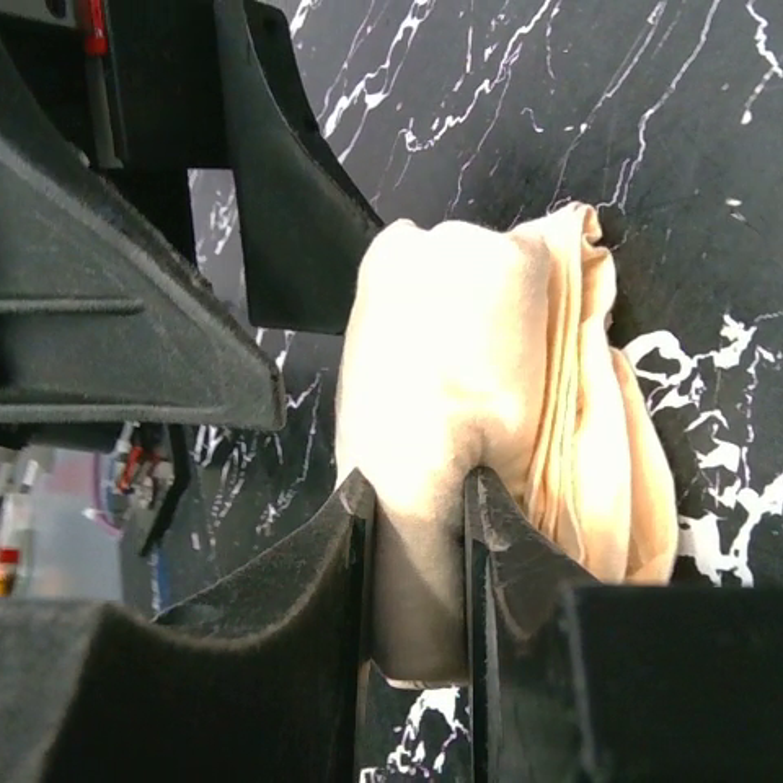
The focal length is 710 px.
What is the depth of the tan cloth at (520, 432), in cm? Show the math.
Physical size ~ 6.3 cm
Edges: (338, 469), (644, 408)
Size in the image = sqrt((644 - 338)**2 + (469 - 408)**2) = 312 px
Depth = focal length * physical size / size in the image = 710 * 6.3 / 312 = 14.3 cm
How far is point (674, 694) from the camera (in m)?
0.031
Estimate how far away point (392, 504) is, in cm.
12.8
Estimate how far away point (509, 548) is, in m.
0.096
